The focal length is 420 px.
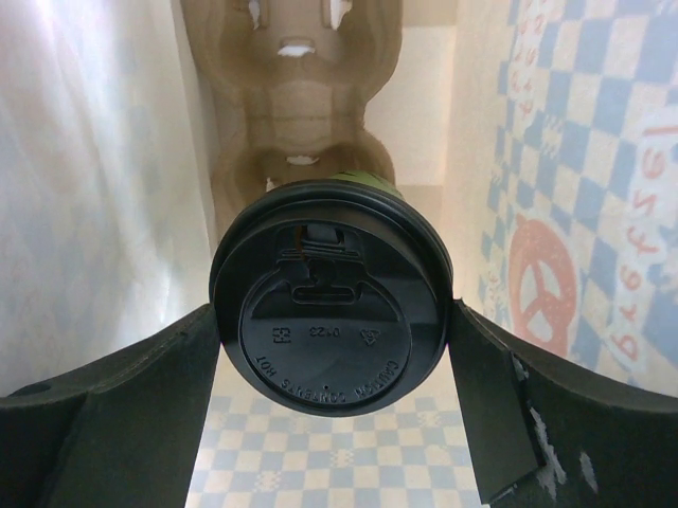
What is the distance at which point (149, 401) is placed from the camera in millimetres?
91

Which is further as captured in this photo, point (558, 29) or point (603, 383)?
point (558, 29)

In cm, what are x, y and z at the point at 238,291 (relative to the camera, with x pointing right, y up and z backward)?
(-3.3, -1.1, -13.7)

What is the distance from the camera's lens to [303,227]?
0.425 ft

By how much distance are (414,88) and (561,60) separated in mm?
104

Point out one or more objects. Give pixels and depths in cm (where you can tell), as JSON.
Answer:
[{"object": "brown pulp carrier", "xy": [291, 95]}, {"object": "paper bag", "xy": [572, 212]}, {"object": "takeout coffee", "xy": [331, 307], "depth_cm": 13.6}]

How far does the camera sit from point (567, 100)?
0.14 meters

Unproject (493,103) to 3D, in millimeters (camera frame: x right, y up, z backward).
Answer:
(70, 71, -190)

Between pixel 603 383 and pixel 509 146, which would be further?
pixel 509 146

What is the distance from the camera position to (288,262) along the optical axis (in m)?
0.13

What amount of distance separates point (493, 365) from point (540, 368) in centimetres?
1.9

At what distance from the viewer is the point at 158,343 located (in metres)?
0.10

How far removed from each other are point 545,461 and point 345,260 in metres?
0.07

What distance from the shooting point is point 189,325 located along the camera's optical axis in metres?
0.12

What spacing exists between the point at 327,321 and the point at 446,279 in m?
0.04

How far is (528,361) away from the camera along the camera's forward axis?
0.296ft

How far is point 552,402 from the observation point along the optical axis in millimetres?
76

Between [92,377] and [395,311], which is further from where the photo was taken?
[395,311]
